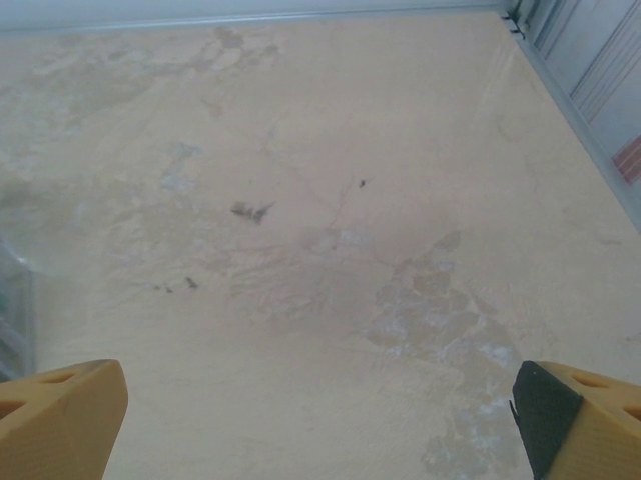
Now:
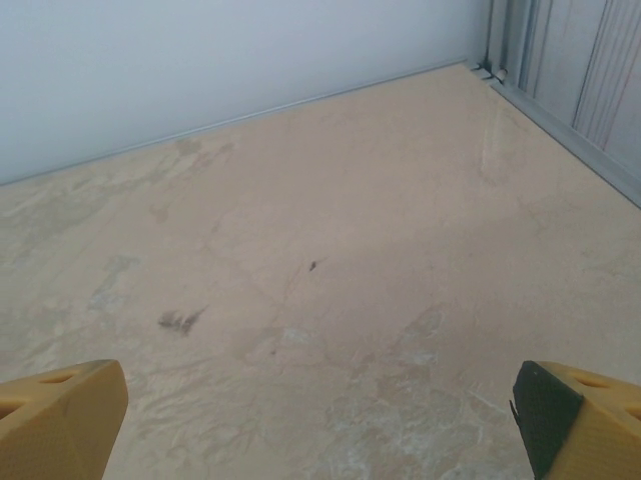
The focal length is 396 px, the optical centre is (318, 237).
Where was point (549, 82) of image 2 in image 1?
[564, 51]
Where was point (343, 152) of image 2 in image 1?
[385, 81]
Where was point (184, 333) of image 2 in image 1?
[257, 222]
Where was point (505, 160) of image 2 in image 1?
[520, 121]
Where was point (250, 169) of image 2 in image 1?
[298, 79]
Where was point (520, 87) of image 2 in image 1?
[535, 45]
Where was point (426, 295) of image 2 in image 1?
[450, 222]
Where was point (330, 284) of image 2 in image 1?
[376, 201]
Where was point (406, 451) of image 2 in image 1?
[431, 324]
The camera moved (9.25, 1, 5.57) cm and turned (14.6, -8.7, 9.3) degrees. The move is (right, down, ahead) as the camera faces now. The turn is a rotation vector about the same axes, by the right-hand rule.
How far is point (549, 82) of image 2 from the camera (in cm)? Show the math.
Same point in image 1: (564, 51)
Lens distortion: small
Corrected for the turn = (564, 51) rotated by (-14.6, 8.7, -9.3) degrees = (599, 110)
Shift in x = 599 - 549 = 50 px
Pixels from centre = 599 - 318 = 281 px
Depth = (focal length · move right - pixels from centre · move ahead) / shift = (396 · 9.25 - 281 · 5.57) / 50 = (3663 - 1565.17) / 50 = 2097.83 / 50 = 42.0 cm
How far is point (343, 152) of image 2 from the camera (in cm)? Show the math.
Same point in image 1: (385, 81)
Lens distortion: small
Corrected for the turn = (385, 81) rotated by (-14.6, 8.7, -9.3) degrees = (425, 173)
Shift in x = 425 - 343 = 82 px
Pixels from centre = 425 - 318 = 107 px
Depth = (focal length · move right - pixels from centre · move ahead) / shift = (396 · 9.25 - 107 · 5.57) / 82 = (3663 - 595.99) / 82 = 3067.01 / 82 = 37.4 cm
